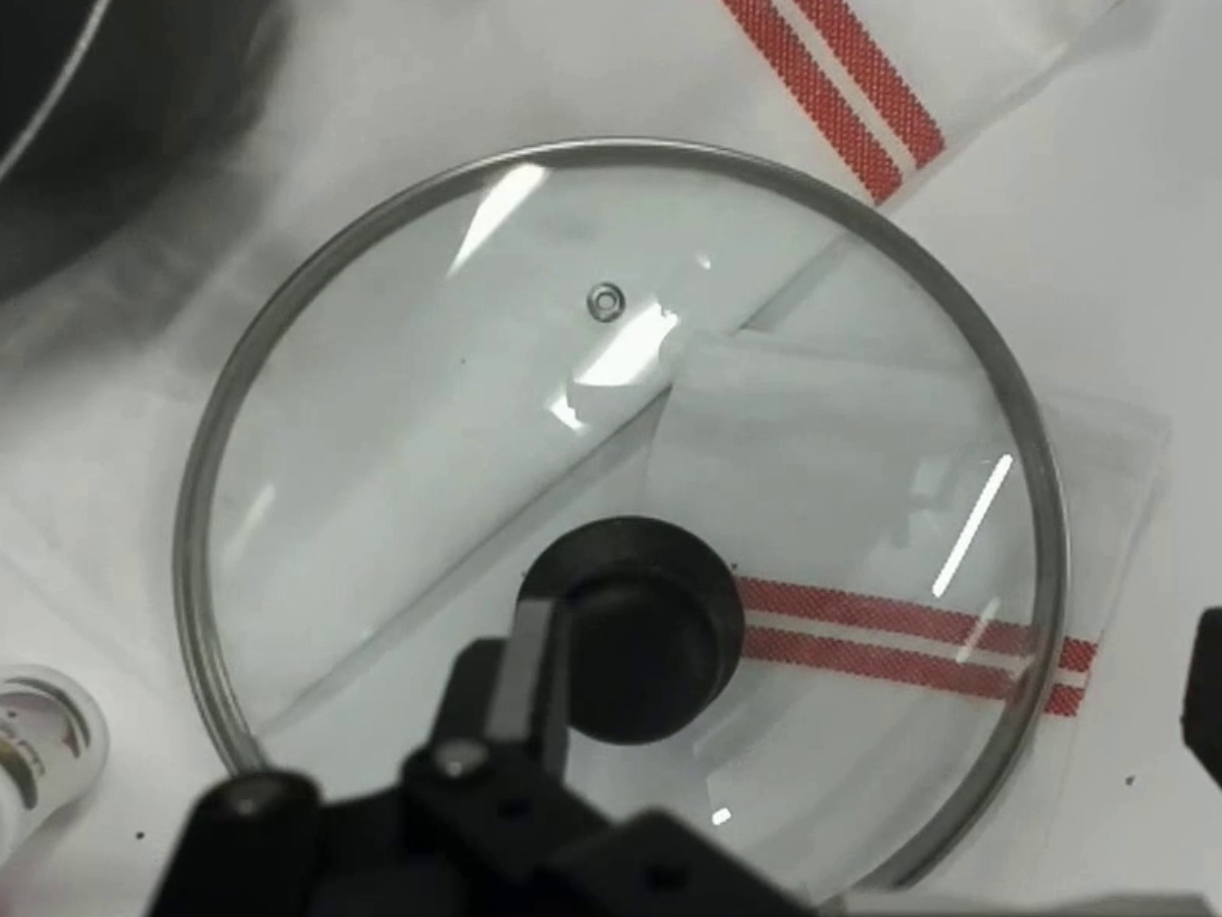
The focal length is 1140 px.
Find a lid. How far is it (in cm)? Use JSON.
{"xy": [620, 330], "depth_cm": 31.2}
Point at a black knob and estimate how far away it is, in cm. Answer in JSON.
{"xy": [640, 581], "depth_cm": 26.6}
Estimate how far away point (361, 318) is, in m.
0.309
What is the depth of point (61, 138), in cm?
20.5
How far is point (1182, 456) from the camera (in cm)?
32.9
